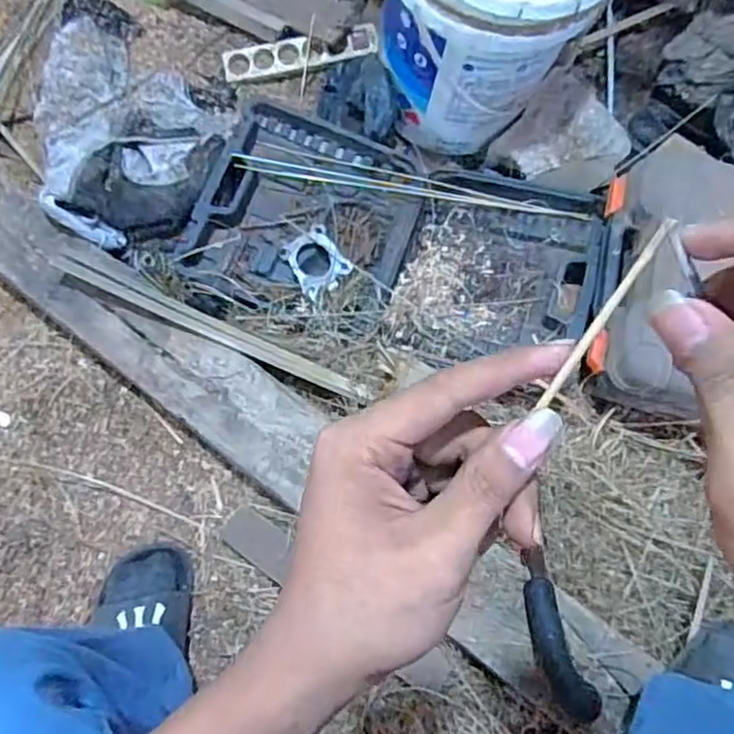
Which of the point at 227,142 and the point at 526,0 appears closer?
the point at 526,0

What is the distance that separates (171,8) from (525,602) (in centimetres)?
115.7

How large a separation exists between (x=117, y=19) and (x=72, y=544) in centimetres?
85.3

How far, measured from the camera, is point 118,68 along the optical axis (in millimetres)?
1059

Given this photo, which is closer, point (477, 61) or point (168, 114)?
point (477, 61)

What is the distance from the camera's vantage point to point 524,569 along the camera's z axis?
73.0 centimetres

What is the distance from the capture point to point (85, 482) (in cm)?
85.2

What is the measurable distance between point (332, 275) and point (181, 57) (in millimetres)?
524

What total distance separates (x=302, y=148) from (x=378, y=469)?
2.839 feet

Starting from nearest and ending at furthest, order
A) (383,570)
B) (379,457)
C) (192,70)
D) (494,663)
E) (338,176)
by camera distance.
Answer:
(383,570) < (379,457) < (494,663) < (338,176) < (192,70)

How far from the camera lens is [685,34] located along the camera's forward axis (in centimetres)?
109.3

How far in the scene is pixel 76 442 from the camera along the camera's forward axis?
87.1 centimetres

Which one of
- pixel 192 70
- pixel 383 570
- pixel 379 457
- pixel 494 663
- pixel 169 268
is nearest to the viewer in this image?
pixel 383 570

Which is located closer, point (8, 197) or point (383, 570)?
point (383, 570)

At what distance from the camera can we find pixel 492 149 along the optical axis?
1056mm

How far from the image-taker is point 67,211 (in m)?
0.88

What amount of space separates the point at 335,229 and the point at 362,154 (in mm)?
149

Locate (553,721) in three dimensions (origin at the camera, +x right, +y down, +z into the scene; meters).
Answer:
(0.200, 0.380, 0.694)

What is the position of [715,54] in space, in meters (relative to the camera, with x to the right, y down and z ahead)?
(0.570, -0.511, 1.060)

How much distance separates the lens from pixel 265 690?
0.23 m

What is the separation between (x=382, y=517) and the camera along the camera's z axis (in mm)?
225

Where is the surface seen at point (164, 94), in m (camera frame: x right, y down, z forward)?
(-0.331, -0.444, 1.056)

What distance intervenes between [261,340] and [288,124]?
1.201 ft
